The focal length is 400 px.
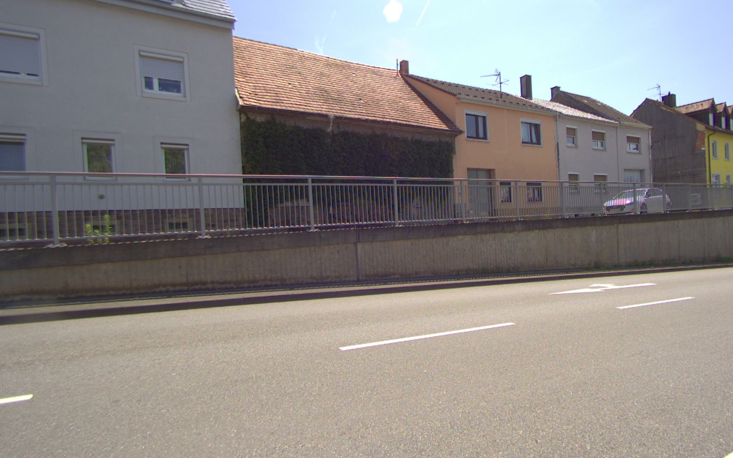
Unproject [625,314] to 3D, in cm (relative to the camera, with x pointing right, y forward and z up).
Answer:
(458, 700, -146)

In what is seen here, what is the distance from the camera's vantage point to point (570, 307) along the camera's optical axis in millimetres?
7517

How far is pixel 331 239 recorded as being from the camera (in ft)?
32.5

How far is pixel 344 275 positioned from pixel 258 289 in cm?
245

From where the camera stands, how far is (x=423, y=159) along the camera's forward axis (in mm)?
19606

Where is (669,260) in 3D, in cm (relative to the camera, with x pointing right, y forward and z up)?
(1360, 1772, -135)

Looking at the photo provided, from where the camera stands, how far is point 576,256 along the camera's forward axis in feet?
48.9

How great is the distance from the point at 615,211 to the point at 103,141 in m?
19.0

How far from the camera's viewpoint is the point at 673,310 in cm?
739

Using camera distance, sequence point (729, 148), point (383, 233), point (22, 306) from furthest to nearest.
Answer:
point (729, 148), point (383, 233), point (22, 306)

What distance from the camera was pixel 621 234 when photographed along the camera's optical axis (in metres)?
16.4

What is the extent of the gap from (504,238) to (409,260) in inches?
150

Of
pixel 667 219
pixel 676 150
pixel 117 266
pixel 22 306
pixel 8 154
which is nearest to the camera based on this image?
pixel 22 306

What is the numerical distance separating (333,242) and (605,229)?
1194 centimetres

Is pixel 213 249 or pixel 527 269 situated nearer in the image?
pixel 213 249

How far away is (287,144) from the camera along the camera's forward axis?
15979 mm

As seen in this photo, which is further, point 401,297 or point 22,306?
point 401,297

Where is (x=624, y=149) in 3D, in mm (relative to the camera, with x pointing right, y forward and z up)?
(19767, 30305, 5839)

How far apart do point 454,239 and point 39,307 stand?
9.64m

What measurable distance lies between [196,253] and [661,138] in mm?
47523

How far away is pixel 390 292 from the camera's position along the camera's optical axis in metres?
8.95

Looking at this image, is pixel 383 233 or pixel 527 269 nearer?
pixel 383 233

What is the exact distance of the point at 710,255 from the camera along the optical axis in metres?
20.3
